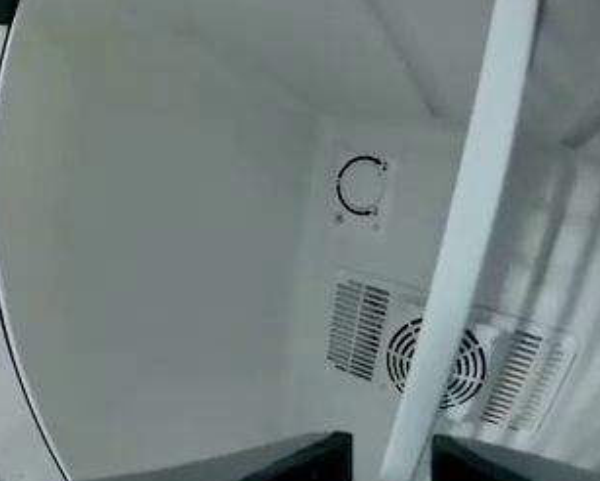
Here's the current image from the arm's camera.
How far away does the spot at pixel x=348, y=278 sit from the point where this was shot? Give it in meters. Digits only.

0.244

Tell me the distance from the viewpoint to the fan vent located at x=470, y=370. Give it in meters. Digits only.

0.178

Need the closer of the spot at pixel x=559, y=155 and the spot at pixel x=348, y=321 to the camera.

spot at pixel x=559, y=155

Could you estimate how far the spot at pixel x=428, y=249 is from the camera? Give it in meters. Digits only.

0.205

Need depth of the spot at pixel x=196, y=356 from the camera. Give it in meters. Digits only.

0.198

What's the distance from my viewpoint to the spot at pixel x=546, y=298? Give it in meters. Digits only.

0.154

